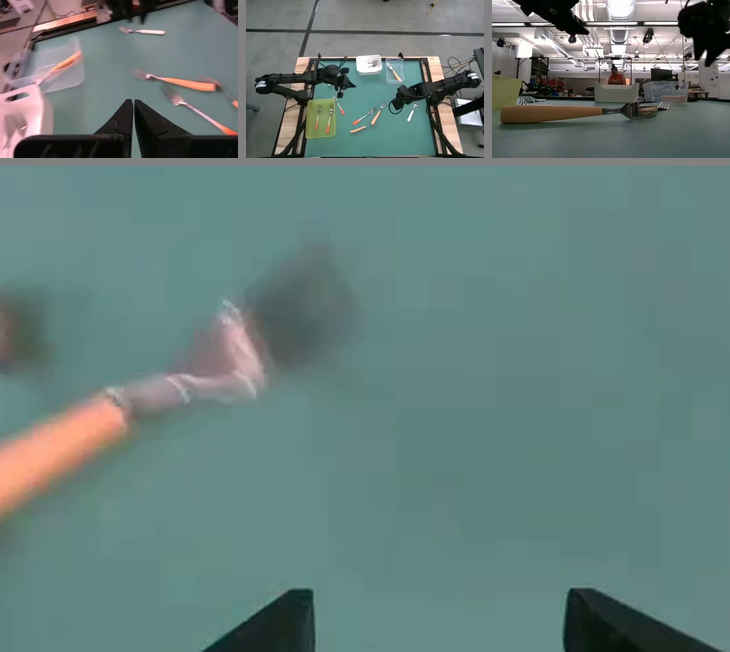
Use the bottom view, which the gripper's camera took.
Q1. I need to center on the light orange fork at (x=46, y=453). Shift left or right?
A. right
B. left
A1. B. left

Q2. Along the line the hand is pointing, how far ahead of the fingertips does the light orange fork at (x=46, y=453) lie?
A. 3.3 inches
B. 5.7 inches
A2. B. 5.7 inches

